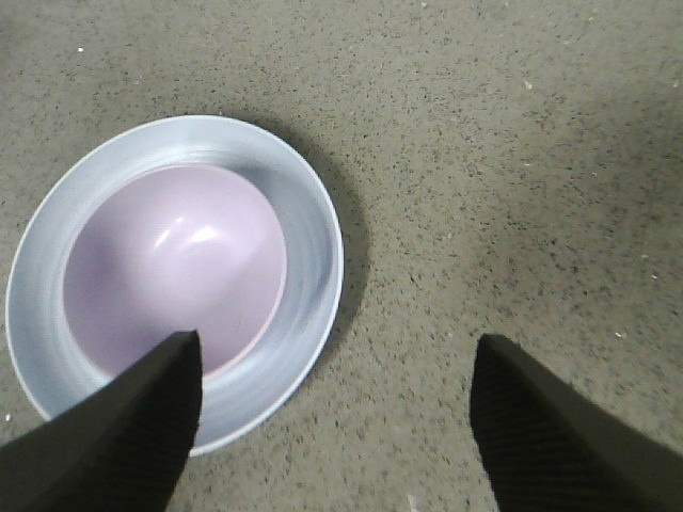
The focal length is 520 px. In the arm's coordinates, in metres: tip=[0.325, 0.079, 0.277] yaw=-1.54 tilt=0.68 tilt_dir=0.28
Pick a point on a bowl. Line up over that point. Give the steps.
Bowl: at (193, 223)
Where the gripper would land: (402, 386)
Gap right in the picture ≈ -0.139 m
Gap up in the picture ≈ 0.105 m
Picture right, in the arm's axes = (cos(yaw), sin(yaw)) = (cos(-1.54), sin(-1.54)) = (0.031, -1.000)
Picture up, in the arm's axes = (-sin(yaw), cos(yaw)) = (1.000, 0.031)
Move = gap right × picture right + gap up × picture up = -0.139 × (0.031, -1.000) + 0.105 × (1.000, 0.031) = (0.101, 0.142) m
New position = tip + move = (0.325, 0.079) + (0.101, 0.142) = (0.426, 0.221) m
Distance to move = √(0.101² + 0.142²) = 0.174 m
Lined up before moving (within 0.02 m)? 0.174 ≥ 0.02, so no
